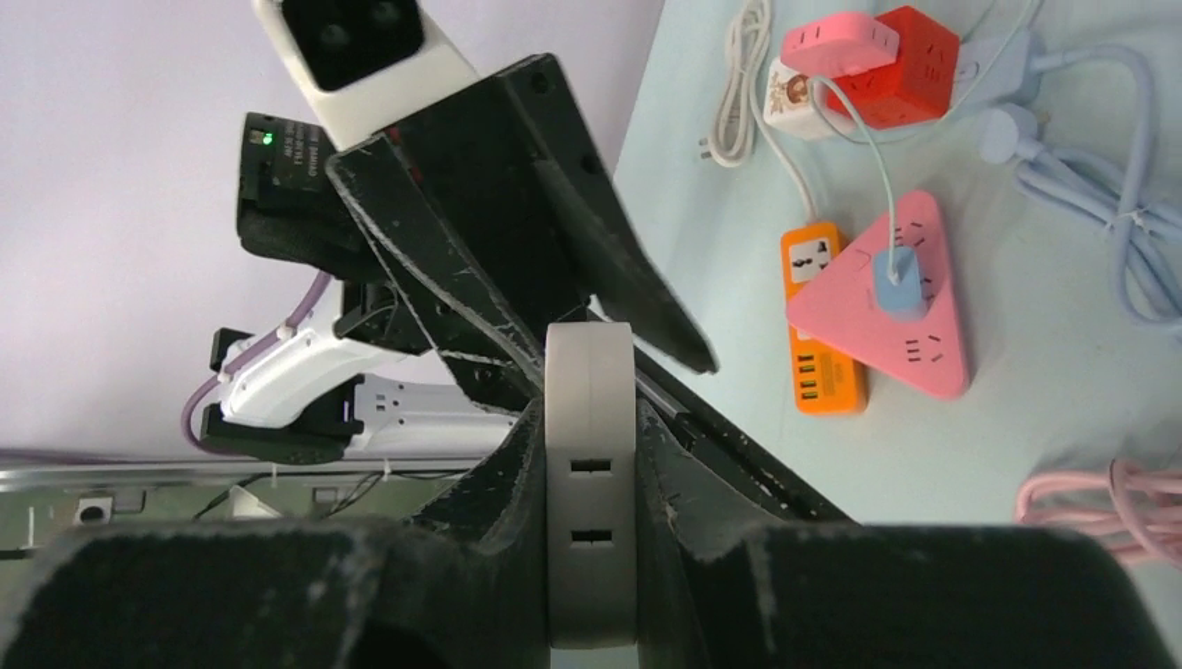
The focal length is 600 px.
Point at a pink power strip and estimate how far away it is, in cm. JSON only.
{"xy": [843, 45], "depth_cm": 37.6}
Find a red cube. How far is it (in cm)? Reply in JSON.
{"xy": [901, 94], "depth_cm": 39.9}
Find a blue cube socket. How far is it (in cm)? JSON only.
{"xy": [901, 300], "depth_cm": 38.9}
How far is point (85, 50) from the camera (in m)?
0.62
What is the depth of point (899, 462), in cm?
45.6
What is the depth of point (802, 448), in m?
0.54
